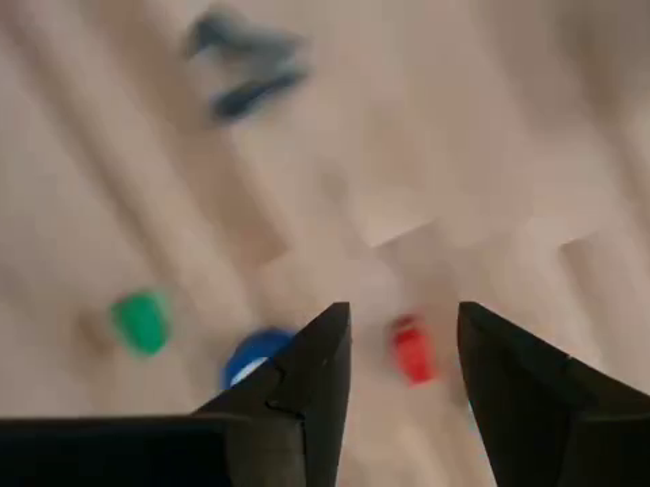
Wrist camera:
<question>Sorting the red stapler at pixel (409, 348) and the green stapler at pixel (140, 321) by pixel x in ascending order, which comes first, the green stapler at pixel (140, 321) or the red stapler at pixel (409, 348)?</question>
<answer>the green stapler</answer>
<question>If the green stapler at pixel (140, 321) were shoved straight away from the red stapler at pixel (409, 348), which way would it slide in the camera's view, left or right?</question>
<answer>left</answer>
